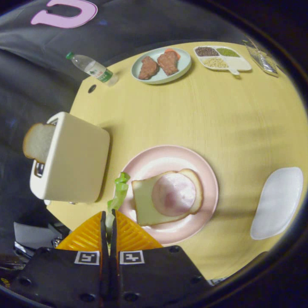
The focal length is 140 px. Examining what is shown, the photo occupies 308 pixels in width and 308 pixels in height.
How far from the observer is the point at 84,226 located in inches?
3.65

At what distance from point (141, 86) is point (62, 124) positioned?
273mm

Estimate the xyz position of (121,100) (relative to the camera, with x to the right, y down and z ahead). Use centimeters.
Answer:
(-9.3, -19.7, 40.8)

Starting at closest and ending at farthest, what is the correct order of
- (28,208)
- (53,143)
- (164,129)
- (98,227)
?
1. (98,227)
2. (53,143)
3. (164,129)
4. (28,208)

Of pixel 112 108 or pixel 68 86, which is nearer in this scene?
pixel 112 108

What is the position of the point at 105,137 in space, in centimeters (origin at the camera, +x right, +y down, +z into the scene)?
(-12.5, -5.1, 35.1)

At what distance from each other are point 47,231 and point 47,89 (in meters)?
0.997

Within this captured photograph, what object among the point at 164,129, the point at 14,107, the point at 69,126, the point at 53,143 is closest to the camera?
the point at 53,143

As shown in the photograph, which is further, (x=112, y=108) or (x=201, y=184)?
(x=112, y=108)

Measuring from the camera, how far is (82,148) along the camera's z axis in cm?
28.2

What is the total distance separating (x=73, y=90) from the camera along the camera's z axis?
66.8 cm

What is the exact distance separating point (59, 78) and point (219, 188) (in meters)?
0.929

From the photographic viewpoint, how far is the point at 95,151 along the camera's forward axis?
315 mm

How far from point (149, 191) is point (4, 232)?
1.088m

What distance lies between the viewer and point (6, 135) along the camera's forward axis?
0.414 metres

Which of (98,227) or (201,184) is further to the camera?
(201,184)

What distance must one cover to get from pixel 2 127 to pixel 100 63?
673mm

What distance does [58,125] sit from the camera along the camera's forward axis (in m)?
0.230

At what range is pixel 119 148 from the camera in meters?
0.354

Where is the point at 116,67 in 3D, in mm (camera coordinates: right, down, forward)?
(-131, -448, 501)

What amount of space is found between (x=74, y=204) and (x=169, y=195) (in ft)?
1.067

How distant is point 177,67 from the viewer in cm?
33.6

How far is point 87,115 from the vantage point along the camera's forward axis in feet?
1.547
